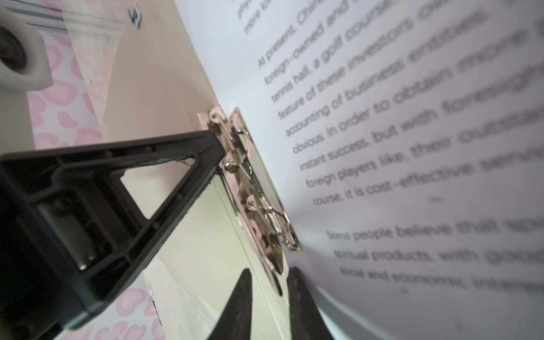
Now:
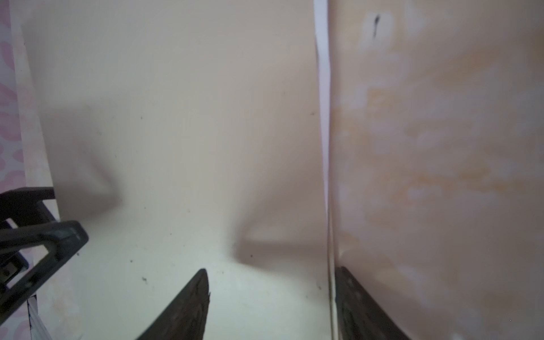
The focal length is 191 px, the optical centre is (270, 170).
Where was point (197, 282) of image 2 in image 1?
on the gripper
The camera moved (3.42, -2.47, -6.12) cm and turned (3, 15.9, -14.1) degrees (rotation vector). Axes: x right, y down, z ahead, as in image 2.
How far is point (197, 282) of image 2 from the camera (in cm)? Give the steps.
Same point in image 1: it moves with the camera, so can't triangulate
Depth: about 8.1 cm
